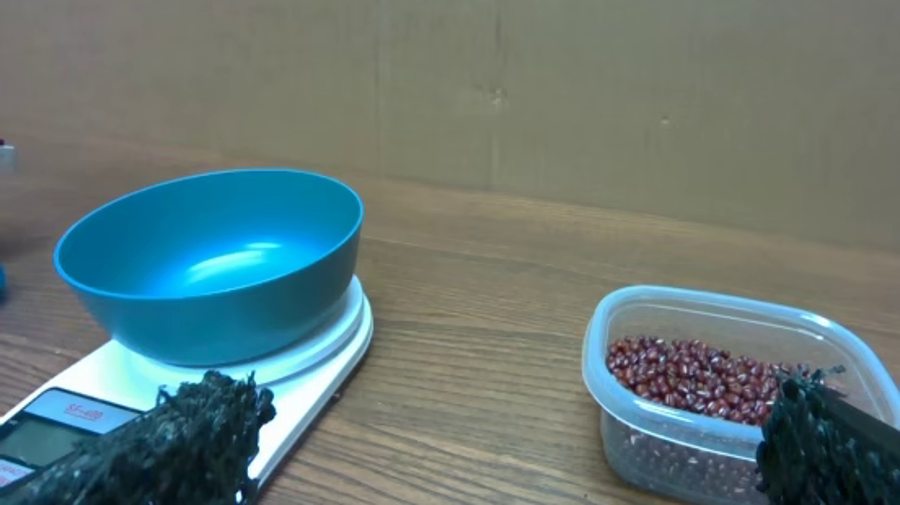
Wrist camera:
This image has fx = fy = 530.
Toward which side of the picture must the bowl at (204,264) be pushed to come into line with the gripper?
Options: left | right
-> right
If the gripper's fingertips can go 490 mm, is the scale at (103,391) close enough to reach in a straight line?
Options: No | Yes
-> Yes
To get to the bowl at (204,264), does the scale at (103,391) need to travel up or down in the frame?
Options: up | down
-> up
